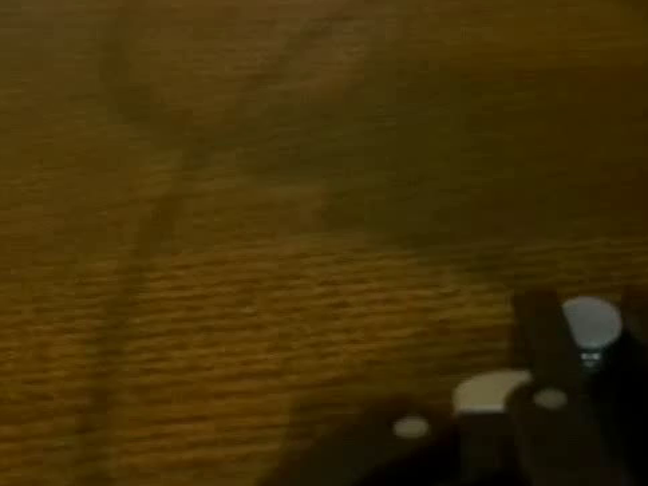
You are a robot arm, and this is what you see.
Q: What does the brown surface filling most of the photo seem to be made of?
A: It seems to be made of wood, with a visible grain.
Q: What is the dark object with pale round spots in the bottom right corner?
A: Probably part of the gripper
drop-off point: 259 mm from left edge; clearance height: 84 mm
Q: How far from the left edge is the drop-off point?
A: The drop-off point is 259 mm from the left edge.
Q: Please give distance of the point seen at (592, 324) from the surface at (323, 95).
A: 11.3 centimetres
Q: If you measured from the camera, would the point seen at (592, 324) or the surface at (299, 3) be closer?
A: the point seen at (592, 324)
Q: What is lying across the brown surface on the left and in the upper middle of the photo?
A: Dark, blurry shadows
